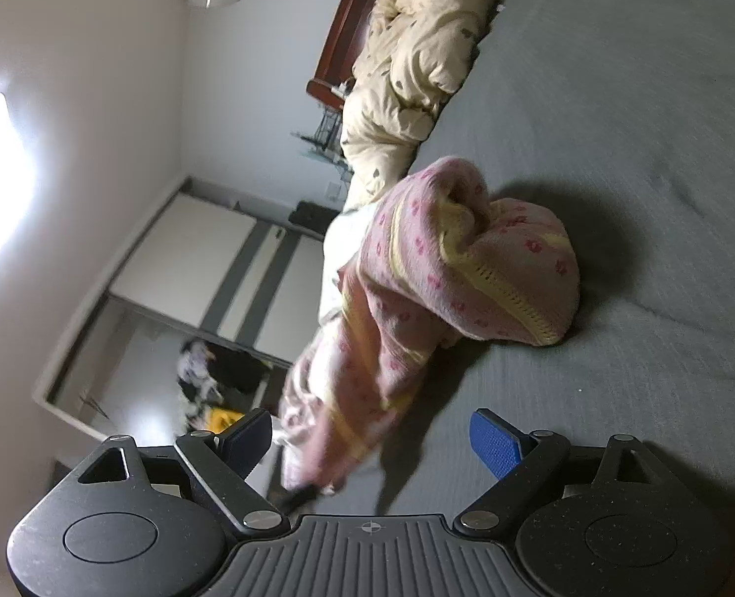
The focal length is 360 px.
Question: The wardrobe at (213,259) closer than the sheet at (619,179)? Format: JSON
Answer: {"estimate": false}

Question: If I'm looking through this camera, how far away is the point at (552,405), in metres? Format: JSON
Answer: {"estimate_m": 0.149}

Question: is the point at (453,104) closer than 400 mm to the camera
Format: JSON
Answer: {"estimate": false}

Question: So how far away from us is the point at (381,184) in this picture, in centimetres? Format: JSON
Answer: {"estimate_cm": 84.8}

